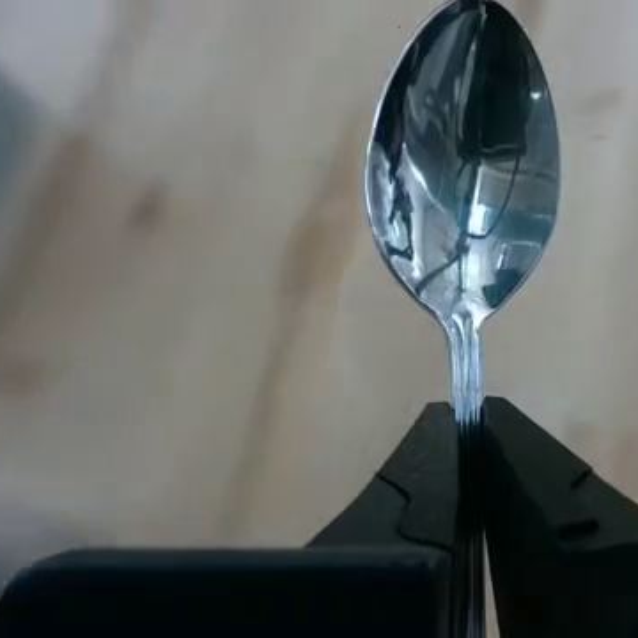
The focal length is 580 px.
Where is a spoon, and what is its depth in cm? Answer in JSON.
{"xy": [461, 165], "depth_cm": 10.6}
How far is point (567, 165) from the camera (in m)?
0.21
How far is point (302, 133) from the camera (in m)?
0.22
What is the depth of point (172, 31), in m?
0.24
